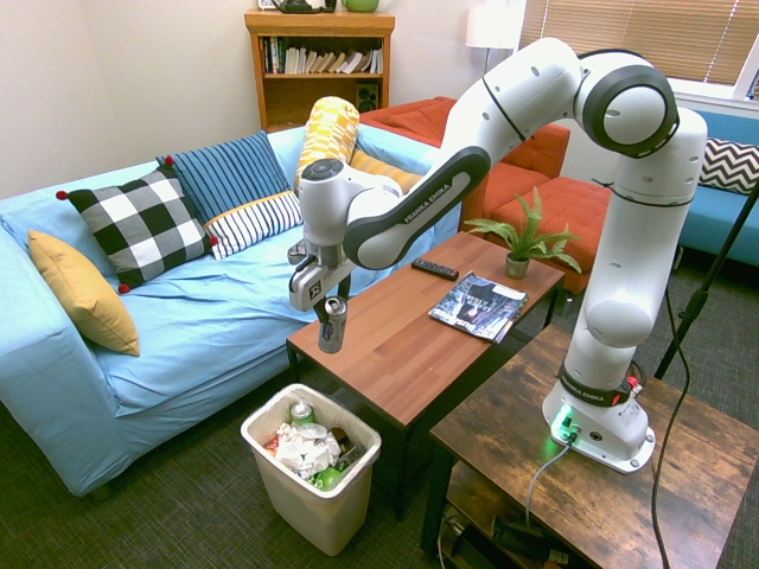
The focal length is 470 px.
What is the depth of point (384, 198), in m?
0.757
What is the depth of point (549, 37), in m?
0.625
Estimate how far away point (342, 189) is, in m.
0.761
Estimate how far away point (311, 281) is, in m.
0.845
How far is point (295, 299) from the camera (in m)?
0.862
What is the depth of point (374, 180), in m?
0.781
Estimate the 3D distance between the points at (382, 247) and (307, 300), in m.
0.217
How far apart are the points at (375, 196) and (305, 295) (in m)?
0.225
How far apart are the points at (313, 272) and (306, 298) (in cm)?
5.1
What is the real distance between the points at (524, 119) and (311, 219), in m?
0.364
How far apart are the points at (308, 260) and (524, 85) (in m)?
0.441
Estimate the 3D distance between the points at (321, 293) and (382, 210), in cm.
24.6
